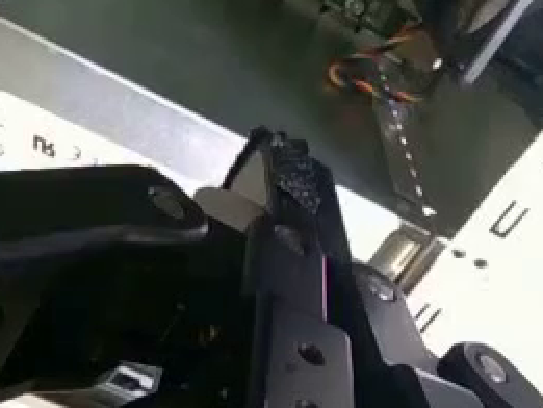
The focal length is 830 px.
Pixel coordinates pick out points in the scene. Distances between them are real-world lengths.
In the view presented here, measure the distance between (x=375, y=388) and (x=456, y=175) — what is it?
144mm

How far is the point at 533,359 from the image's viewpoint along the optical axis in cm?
46.2

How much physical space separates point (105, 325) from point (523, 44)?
14.8 cm

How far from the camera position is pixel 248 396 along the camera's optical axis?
8.2 centimetres

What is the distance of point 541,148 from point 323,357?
130mm

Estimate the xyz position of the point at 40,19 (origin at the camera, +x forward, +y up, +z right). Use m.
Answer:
(0.214, 0.048, -0.060)

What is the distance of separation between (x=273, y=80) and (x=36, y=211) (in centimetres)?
18.2

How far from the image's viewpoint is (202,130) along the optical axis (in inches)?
8.61

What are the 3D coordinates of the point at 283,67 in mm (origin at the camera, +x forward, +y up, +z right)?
(285, 47, 4)

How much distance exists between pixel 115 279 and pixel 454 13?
169 millimetres

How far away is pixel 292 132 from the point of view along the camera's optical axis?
0.240 metres

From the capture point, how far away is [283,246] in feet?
0.388

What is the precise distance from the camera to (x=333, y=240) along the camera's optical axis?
0.131 metres

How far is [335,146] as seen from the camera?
24.9cm

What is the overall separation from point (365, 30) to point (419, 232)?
148 mm

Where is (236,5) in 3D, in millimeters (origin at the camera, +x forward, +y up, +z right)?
(317, 76, -14)

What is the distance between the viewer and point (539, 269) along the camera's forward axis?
1.414 feet

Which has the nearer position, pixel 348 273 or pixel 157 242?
pixel 157 242

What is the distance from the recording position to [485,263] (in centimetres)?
22.2
